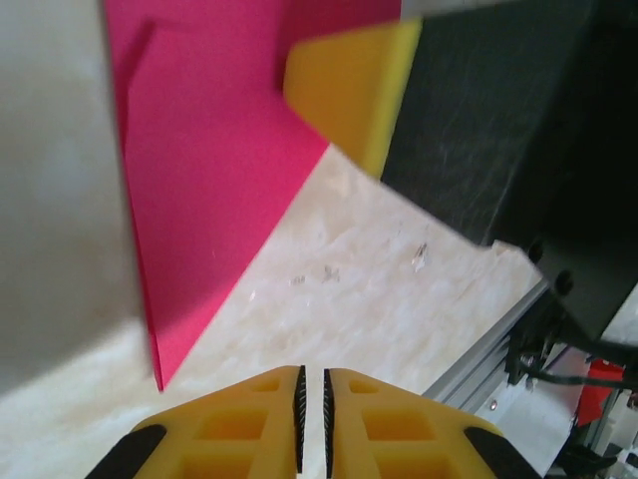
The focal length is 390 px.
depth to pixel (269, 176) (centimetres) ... 12
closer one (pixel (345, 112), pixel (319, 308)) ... pixel (345, 112)
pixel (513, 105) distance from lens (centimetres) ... 8
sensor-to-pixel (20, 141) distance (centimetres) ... 8
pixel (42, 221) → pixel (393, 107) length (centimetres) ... 8
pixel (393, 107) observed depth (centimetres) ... 9
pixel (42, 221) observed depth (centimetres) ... 8
